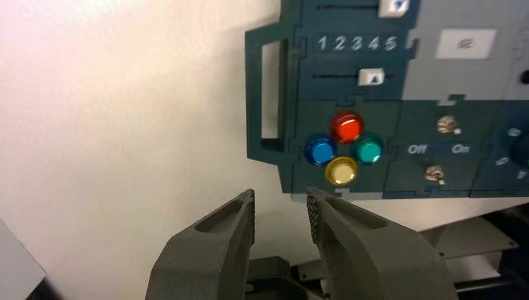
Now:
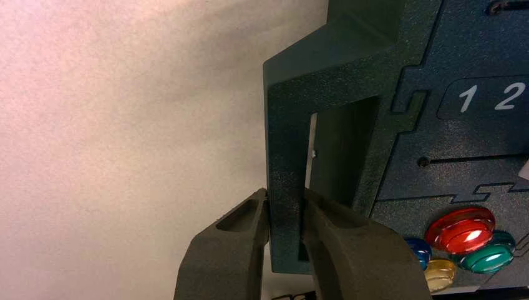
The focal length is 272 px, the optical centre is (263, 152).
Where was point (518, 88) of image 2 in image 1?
[342, 38]
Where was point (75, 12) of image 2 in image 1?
[159, 25]
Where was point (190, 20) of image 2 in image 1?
[213, 31]
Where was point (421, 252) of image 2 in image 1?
[328, 141]
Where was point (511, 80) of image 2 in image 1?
[338, 34]
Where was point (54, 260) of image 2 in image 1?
[91, 205]
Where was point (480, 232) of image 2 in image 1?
[352, 121]
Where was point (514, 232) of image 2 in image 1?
[379, 134]
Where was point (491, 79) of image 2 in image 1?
[327, 33]
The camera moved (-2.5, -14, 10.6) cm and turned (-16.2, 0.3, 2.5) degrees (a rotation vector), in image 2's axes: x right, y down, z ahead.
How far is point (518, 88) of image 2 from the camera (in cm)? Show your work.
Same point in image 1: (342, 38)
Lens distortion: small
Corrected for the turn = (342, 38) rotated by (16.2, -0.3, -2.5) degrees = (347, -72)
Shift in x = 347 - 518 = -171 px
Pixels from centre = 347 - 263 = 84 px
Depth = (focal length × move right - pixels from centre × move ahead) / shift = (272 × (-2.5) - 84 × 10.6) / (-171) = (-680 - 890.4) / (-171) = -1570.4 / (-171) = 9.2 cm
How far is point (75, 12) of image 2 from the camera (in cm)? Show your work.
Same point in image 1: (159, 25)
Lens distortion: small
Corrected for the turn = (159, 25) rotated by (16.2, -0.3, -2.5) degrees = (128, -81)
Shift in y = -81 - 12 = -93 px
Pixels from centre = -81 - 152 = -233 px
Depth = (focal length × move down - pixels from centre × move ahead) / shift = (272 × (-14) - (-233) × 10.6) / (-93) = (-3808 - (-2469.8)) / (-93) = -1338.2 / (-93) = 14.4 cm
